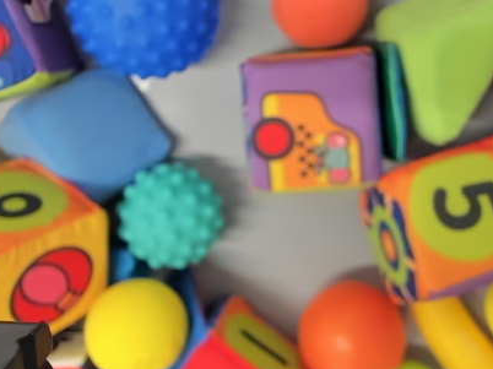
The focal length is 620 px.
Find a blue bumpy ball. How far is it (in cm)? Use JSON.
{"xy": [142, 1], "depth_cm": 33.4}
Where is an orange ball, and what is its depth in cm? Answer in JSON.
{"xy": [351, 334], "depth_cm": 39.2}
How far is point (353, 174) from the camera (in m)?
0.354
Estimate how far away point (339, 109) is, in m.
0.344
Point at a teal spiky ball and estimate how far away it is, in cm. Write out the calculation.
Pixel: (169, 215)
Opposite edges: (136, 257), (202, 177)
Size in the image = √((202 − 136)² + (257 − 177)²) = 104 px
Physical size ≈ 6.6 cm
Depth = focal length × physical size / size in the image = 620 × 6.6 / 104 = 39.3 cm
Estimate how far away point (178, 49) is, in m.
0.355
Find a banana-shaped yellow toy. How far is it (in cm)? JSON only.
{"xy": [464, 354], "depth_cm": 42.6}
